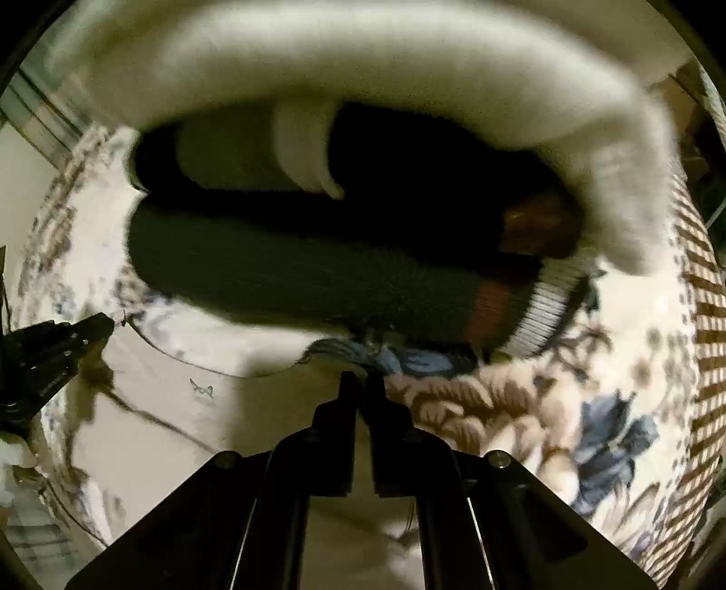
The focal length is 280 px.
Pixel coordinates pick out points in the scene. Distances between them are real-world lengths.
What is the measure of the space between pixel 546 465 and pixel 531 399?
0.04 metres

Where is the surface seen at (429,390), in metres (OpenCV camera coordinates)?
(0.034, 0.044, 0.133)

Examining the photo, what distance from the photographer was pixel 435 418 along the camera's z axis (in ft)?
0.41

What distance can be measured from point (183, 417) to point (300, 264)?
0.14m

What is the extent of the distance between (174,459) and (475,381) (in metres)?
0.20

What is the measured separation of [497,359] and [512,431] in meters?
0.04

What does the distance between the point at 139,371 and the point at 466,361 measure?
8.81 inches

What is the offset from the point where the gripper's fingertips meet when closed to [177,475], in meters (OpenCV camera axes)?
(-0.128, 0.083, 0.004)

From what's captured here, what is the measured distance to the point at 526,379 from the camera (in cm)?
12.6

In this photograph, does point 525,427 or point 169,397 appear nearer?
point 525,427

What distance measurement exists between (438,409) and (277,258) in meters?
0.10

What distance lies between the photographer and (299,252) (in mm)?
93

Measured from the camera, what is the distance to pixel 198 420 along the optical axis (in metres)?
0.14

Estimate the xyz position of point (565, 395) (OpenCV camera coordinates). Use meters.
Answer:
(0.113, 0.052, 0.118)

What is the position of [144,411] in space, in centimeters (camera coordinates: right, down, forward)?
(-16.1, 8.2, 14.9)

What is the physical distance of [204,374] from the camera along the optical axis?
153 millimetres

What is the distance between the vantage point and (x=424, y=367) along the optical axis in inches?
5.28

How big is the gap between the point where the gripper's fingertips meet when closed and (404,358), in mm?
23

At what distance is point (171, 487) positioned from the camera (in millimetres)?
130

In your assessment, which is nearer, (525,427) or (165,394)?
(525,427)

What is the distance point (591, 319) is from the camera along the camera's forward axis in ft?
0.43

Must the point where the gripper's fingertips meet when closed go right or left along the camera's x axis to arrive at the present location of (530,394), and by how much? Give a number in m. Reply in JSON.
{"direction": "right", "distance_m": 0.088}

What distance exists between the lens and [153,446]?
5.50 inches
